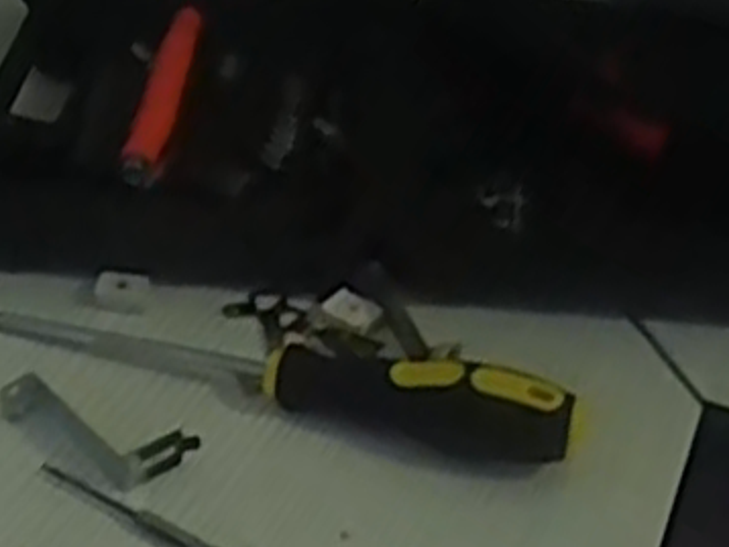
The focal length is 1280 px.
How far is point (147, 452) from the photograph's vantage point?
16.24 inches

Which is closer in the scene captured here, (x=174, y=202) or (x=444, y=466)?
(x=444, y=466)

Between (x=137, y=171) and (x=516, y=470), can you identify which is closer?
(x=516, y=470)

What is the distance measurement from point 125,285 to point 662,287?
0.678ft

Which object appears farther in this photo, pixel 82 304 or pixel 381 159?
pixel 381 159

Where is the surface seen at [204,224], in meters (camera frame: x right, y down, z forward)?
(-0.063, -0.019, 0.502)

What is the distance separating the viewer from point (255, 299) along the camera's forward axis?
19.22 inches

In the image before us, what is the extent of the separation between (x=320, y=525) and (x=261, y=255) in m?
0.133

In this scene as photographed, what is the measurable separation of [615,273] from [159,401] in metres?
0.187

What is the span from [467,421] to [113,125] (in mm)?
203

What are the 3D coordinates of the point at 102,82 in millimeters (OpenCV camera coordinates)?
(-116, -85, 570)

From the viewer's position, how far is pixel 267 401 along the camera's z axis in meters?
0.442

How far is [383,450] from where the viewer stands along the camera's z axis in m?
0.431

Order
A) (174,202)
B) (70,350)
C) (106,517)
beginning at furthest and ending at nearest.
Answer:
1. (174,202)
2. (70,350)
3. (106,517)

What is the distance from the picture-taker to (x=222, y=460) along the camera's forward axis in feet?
1.367

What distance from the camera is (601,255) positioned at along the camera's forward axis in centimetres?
51.5

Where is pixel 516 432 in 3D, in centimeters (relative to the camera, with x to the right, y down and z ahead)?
(4.9, 5.1, 41.5)

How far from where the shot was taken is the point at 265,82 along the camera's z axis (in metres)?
0.587

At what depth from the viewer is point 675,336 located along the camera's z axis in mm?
481

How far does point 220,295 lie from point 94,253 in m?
0.056

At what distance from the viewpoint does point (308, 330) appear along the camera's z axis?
1.556 feet

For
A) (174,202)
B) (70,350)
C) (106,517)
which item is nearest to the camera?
(106,517)
